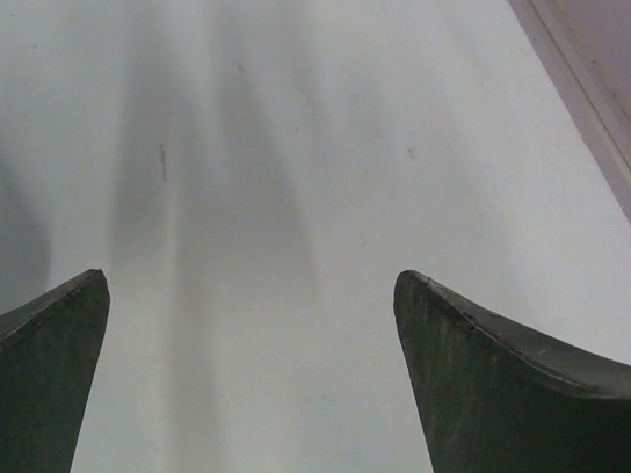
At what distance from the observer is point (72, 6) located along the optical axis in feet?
1.022

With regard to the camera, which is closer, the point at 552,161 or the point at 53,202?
the point at 53,202

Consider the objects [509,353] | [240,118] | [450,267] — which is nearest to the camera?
[509,353]

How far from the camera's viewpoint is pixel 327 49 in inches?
12.68

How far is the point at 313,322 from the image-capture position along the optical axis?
0.240 m

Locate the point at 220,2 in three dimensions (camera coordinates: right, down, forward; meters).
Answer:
(-0.064, -0.159, 0.329)

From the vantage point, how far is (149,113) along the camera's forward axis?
0.281 m

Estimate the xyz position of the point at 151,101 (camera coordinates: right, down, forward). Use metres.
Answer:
(-0.098, -0.080, 0.285)

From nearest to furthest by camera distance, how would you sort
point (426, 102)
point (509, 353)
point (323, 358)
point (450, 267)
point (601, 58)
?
1. point (509, 353)
2. point (323, 358)
3. point (450, 267)
4. point (426, 102)
5. point (601, 58)

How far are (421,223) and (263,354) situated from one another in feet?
0.358

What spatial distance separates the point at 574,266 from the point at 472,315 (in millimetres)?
193

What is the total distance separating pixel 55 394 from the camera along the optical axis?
105 millimetres

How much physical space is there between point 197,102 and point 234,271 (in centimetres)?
11.1

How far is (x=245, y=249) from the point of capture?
252 millimetres

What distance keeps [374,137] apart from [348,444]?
16.6 cm

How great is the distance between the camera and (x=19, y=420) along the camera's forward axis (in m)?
0.088

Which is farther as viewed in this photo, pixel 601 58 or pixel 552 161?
pixel 601 58

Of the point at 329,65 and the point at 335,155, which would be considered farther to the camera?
the point at 329,65

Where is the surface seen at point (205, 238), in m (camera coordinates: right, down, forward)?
(-0.056, 0.001, 0.251)

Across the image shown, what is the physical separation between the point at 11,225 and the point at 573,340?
0.284 meters

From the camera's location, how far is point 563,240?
281mm

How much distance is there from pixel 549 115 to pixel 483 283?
5.02 inches

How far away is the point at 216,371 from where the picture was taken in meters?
0.224
